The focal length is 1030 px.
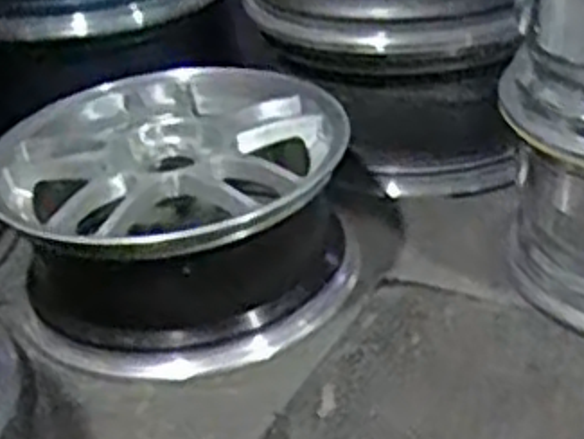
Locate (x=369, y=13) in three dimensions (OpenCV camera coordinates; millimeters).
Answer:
(116, -308, 1542)

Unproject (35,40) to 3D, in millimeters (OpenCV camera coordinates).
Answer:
(-408, -285, 1667)

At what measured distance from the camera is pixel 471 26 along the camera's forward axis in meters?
1.45

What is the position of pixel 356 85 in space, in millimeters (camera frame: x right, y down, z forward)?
(95, -195, 1504)

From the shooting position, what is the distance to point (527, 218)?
1.31m

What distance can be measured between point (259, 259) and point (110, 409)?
0.25 meters

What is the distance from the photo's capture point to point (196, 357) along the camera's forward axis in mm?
1246

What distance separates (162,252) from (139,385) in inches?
6.43

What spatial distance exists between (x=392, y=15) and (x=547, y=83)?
0.40 metres

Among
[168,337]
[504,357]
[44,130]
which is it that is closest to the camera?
[504,357]

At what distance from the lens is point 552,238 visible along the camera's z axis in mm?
1274

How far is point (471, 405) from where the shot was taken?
1.11 meters

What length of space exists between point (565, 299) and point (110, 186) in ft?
1.93

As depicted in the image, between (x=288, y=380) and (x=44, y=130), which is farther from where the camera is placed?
(x=44, y=130)

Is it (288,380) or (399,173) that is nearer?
(288,380)

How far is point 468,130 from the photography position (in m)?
1.59

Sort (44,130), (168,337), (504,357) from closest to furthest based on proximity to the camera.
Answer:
(504,357) < (168,337) < (44,130)

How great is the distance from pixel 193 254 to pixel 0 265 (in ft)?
1.47

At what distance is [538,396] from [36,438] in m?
0.52

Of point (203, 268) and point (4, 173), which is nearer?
point (203, 268)

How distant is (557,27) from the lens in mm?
1138

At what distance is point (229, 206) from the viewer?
4.542 feet

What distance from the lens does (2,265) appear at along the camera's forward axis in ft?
5.05
